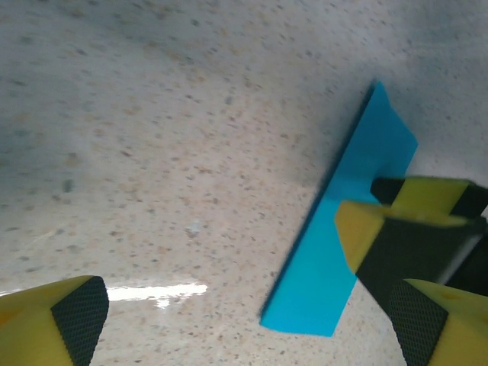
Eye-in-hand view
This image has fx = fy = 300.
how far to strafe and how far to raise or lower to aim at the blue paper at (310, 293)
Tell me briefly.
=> Move 0.048m to the right and 0.105m down to align with the blue paper at (310, 293).
